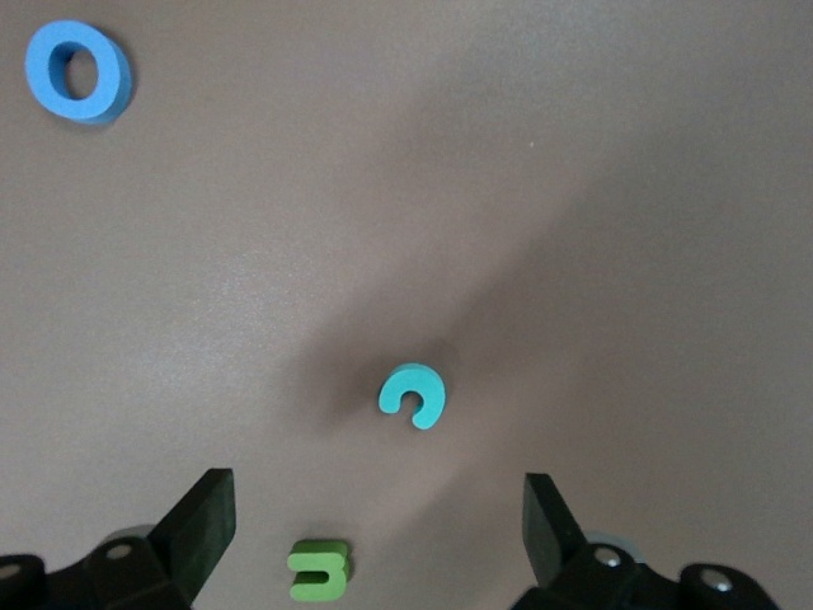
move to the green letter seen at column 319, row 571 in tool frame ... left by 2.9 centimetres, down by 5.4 centimetres, forward by 4.2 centimetres
Euclidean distance to the teal curled letter seen at column 414, row 375 from fingertips ... 4.5 centimetres
